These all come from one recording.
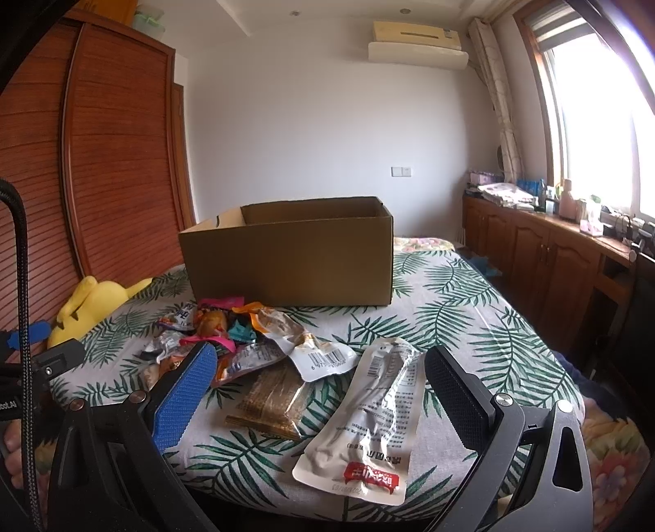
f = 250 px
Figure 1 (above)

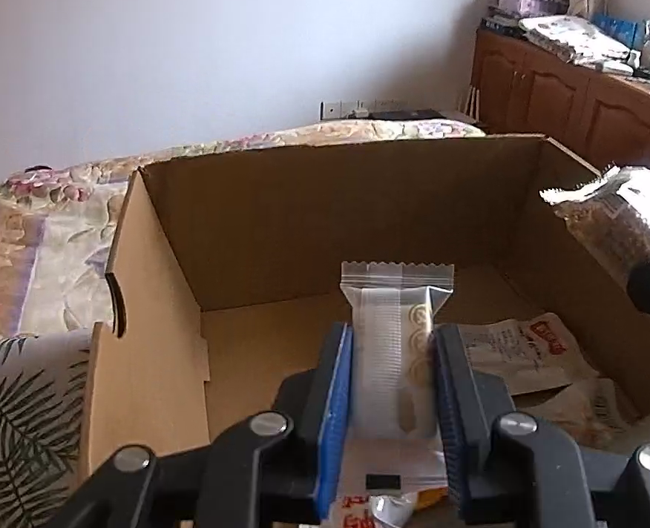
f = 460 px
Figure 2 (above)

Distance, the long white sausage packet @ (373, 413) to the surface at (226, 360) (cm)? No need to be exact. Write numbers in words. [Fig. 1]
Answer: fifteen centimetres
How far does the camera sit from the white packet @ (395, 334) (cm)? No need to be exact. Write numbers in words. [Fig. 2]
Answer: twelve centimetres
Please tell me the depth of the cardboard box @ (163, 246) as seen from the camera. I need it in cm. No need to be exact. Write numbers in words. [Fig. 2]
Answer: twenty-eight centimetres
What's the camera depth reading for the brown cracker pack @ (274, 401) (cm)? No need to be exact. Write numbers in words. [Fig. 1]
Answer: seventeen centimetres
